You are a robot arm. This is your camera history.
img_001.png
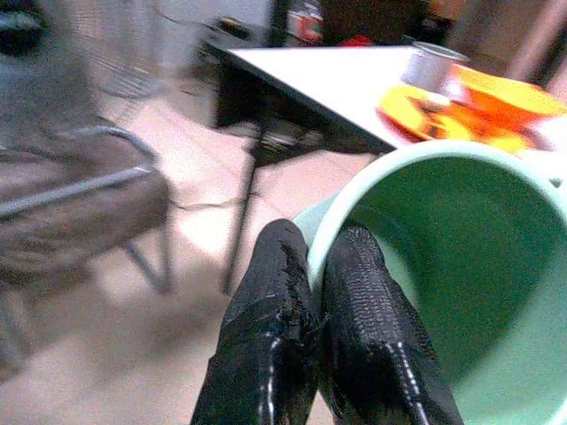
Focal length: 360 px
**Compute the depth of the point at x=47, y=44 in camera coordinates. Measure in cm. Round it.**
53 centimetres

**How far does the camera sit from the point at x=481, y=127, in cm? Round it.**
56 centimetres

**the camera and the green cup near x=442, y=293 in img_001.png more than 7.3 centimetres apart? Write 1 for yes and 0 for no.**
1

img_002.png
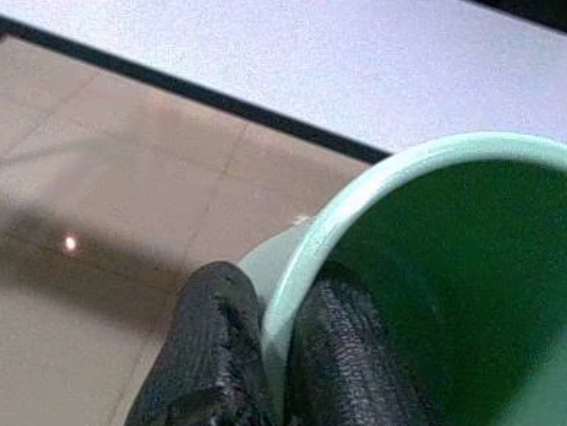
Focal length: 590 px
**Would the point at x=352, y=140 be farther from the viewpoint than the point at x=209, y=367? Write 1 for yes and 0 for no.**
1

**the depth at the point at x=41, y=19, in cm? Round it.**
43 centimetres

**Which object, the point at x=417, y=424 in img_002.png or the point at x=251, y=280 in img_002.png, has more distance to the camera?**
the point at x=251, y=280 in img_002.png

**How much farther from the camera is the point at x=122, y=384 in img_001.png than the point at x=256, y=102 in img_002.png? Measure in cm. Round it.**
39 centimetres

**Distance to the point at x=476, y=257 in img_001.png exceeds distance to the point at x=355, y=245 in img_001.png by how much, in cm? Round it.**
4 centimetres

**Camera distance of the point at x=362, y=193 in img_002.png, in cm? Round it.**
8 centimetres

